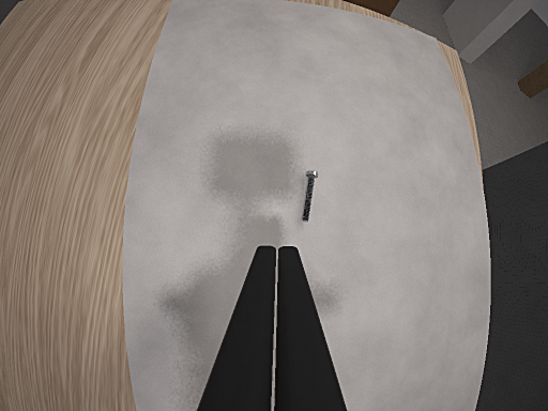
Question: In terms of distance to the camera, which is greater: point [497, 172] or point [390, 301]?
Answer: point [497, 172]

Question: What's the range from the camera to the bolt at [309, 194]? Answer in m.
Answer: 0.163

Question: Measure the straight-line distance from point [168, 212] to the bolt at [309, 194]. Answer in m.
Answer: 0.089

Question: What's the depth of point [11, 150] in this frame? Answer in m.
Answer: 0.144

